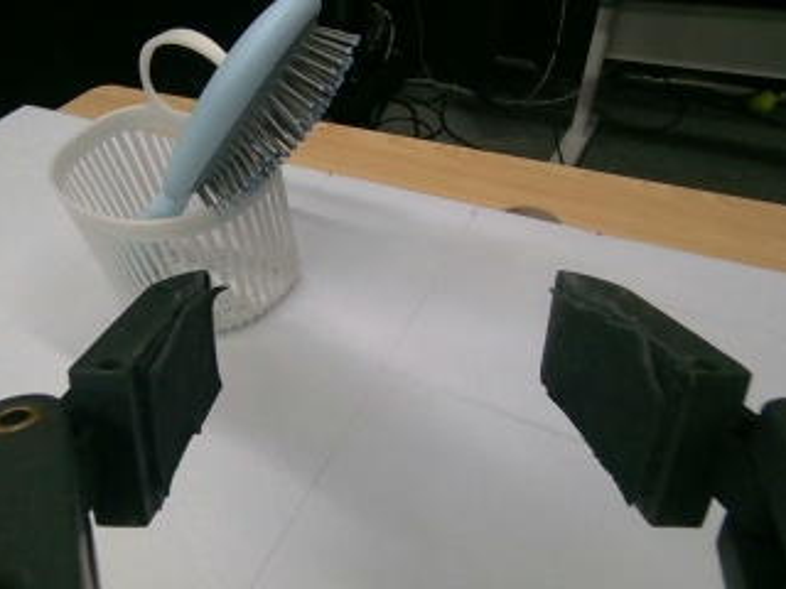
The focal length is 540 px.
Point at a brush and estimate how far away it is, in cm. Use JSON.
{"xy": [271, 89], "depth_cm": 19.9}
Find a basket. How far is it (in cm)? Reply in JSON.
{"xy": [237, 241], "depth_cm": 27.1}
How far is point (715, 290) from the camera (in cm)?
29.4
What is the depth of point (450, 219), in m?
0.365
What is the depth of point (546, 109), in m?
1.691
